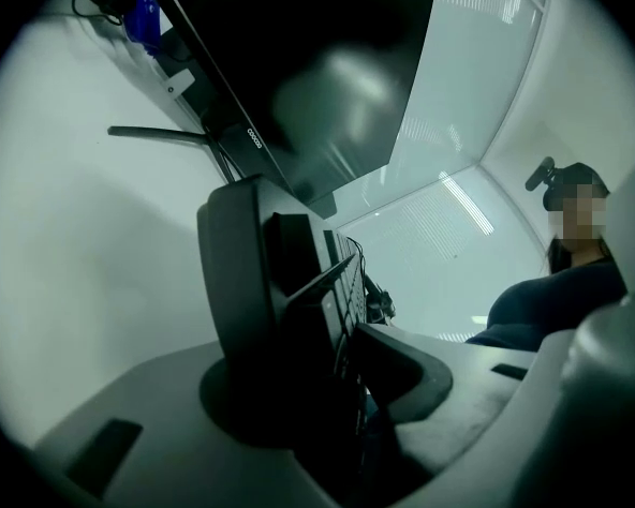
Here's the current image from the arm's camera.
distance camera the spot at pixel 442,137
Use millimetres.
554 millimetres
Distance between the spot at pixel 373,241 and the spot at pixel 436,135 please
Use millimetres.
649 millimetres
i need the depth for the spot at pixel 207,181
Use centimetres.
24.6 centimetres
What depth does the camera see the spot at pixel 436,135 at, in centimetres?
53.8 centimetres
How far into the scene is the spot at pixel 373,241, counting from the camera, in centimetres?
91.4 centimetres
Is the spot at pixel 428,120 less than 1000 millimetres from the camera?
yes
